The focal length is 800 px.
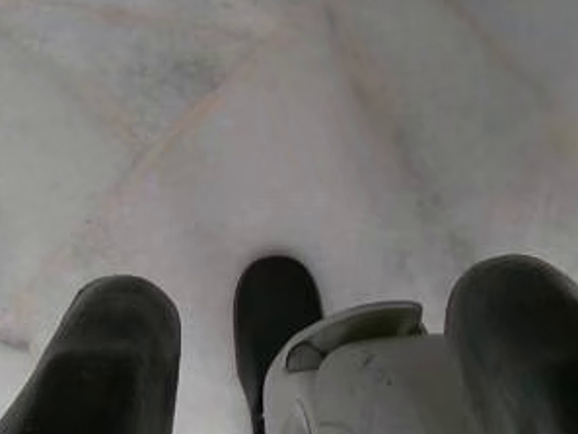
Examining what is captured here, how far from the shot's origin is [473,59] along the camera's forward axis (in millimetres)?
655

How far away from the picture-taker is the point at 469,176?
62.8cm

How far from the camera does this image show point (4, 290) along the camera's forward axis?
612mm

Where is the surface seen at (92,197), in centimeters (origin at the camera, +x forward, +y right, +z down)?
(61.7, -15.4, -1.5)

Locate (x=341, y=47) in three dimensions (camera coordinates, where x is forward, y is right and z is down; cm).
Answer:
(64.5, 4.1, -13.4)

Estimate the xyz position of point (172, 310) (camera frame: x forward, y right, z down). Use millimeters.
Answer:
(98, -15, 12)

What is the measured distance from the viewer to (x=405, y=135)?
630 millimetres

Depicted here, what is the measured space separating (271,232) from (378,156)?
0.334 ft

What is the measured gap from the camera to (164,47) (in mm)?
639

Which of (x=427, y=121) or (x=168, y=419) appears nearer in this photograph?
(x=168, y=419)

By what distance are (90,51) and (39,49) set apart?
39mm

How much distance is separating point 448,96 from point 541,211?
118 millimetres

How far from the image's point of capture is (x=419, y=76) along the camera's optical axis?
25.59 inches

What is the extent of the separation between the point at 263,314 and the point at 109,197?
15.0 centimetres

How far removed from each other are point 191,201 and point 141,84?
100 mm

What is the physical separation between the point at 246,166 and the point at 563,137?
263mm

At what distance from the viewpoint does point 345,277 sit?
2.042ft

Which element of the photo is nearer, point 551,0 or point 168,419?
point 168,419

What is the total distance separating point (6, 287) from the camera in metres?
0.613

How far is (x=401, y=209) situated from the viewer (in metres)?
0.624
